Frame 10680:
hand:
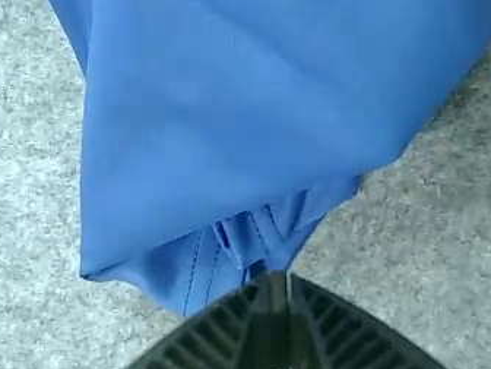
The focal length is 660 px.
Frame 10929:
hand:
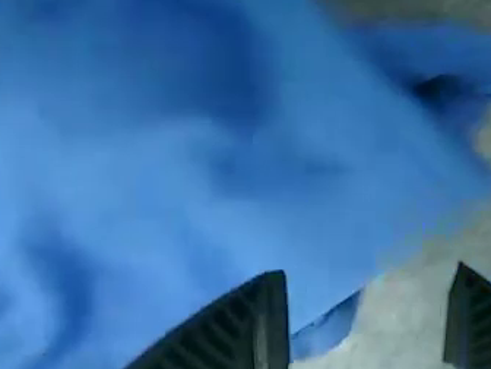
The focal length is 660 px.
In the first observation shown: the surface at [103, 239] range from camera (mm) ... 216
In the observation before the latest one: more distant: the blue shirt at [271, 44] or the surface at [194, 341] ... blue shirt at [271, 44]
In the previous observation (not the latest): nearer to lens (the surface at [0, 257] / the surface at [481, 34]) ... surface at [481, 34]
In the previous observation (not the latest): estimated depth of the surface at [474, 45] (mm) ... 179
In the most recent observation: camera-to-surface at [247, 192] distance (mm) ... 176
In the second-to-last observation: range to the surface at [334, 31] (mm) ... 165
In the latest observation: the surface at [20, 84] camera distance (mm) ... 176
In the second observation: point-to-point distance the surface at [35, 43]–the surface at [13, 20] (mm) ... 7
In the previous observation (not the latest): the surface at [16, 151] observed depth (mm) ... 262
